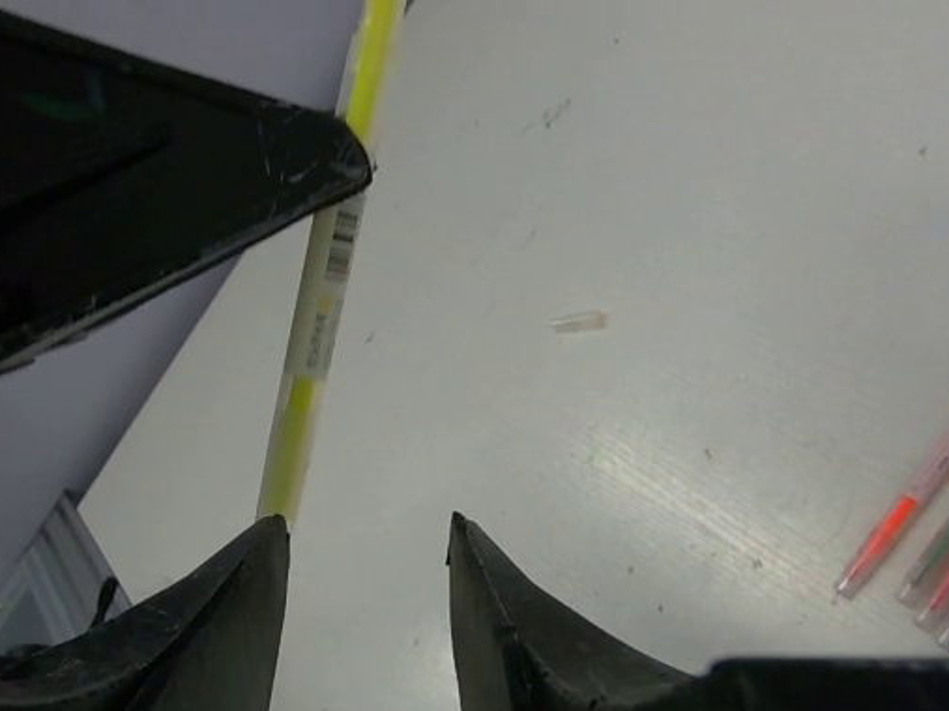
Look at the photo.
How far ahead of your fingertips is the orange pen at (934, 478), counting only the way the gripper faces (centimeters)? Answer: 12.2 cm
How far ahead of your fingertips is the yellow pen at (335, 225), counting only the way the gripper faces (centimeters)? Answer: 4.9 cm
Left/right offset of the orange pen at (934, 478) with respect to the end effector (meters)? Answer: right by 0.253 m
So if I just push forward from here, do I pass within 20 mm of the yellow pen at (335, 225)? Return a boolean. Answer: false
